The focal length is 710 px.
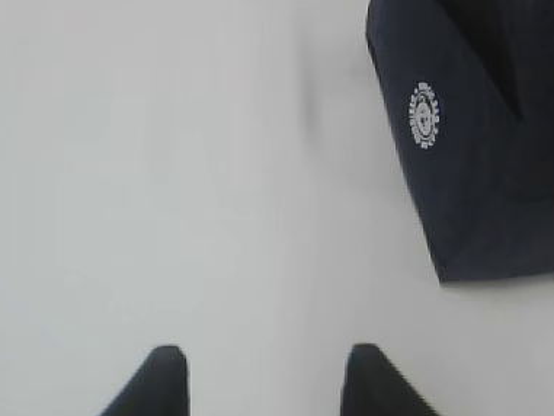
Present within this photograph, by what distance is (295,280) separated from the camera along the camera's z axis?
1.340ft

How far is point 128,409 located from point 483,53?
0.260 meters

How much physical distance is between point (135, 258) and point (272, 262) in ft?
0.275

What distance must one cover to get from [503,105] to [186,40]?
0.297 metres

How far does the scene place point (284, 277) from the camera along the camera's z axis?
0.410 meters

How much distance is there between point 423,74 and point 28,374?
0.882ft

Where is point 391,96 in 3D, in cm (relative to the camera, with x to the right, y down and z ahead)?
(7.0, -6.8, 43.7)

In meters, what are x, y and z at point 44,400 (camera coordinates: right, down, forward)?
(-0.125, 0.104, 0.382)

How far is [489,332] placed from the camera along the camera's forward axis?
1.240 feet

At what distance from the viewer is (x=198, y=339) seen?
393mm

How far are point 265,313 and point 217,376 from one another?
4.4cm

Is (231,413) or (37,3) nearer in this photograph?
(231,413)

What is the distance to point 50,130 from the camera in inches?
19.74

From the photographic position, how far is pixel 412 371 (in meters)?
0.370

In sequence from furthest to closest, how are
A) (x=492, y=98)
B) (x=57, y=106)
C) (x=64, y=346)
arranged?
(x=57, y=106) > (x=64, y=346) > (x=492, y=98)

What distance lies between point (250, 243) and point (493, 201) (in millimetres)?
149

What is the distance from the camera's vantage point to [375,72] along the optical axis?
49.1cm

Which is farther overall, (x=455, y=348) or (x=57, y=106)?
(x=57, y=106)

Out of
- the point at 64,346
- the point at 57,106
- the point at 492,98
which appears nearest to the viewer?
the point at 492,98

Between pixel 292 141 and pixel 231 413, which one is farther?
pixel 292 141

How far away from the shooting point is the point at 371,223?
16.71 inches

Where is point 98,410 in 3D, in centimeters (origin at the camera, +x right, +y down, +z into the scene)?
(-9.4, 10.7, 37.5)

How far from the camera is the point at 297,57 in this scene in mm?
513
